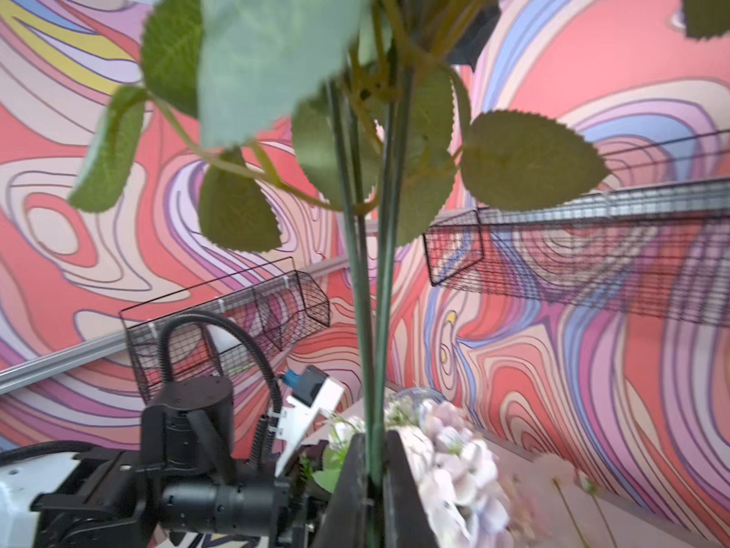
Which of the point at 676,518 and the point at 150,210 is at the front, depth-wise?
The point at 676,518.
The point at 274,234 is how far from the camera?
9.6 centimeters.
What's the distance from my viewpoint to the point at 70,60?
54.9 centimeters.
